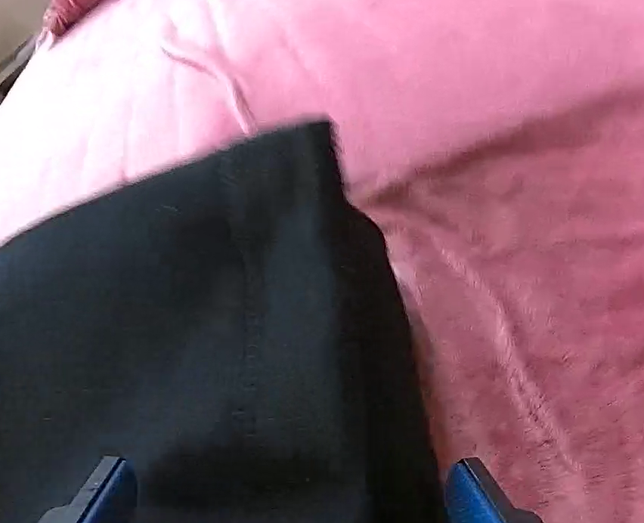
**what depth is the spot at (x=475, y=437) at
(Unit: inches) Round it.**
5 inches

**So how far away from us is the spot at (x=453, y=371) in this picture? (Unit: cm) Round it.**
15 centimeters

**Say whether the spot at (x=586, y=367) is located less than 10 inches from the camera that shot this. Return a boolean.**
True

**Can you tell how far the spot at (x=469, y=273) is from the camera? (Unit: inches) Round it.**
7 inches

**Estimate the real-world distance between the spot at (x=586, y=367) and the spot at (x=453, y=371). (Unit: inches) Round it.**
2 inches

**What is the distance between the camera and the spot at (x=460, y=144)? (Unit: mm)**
202 millimeters

